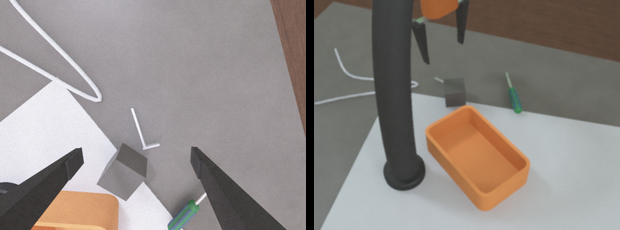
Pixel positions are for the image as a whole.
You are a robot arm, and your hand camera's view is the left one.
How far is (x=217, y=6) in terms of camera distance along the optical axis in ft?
0.64

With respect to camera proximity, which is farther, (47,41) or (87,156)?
(87,156)

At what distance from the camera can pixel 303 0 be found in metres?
0.80

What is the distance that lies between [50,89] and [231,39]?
0.28 meters

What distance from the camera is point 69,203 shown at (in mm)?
247

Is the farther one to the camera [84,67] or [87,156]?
[87,156]

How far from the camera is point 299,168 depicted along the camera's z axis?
262mm

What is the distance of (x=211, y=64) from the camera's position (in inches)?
8.45

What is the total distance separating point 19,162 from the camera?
25.5cm

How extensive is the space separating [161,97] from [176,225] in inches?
9.29

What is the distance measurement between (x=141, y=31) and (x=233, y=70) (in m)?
0.15

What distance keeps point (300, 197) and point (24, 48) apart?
539 mm

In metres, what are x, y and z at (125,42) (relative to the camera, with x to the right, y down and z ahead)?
(-0.039, -0.103, 0.206)

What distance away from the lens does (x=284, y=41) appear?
0.85 meters

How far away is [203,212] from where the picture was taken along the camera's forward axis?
28.9cm

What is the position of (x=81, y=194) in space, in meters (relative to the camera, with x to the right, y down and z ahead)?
(-0.132, 0.146, 0.266)

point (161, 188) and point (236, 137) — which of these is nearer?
point (236, 137)
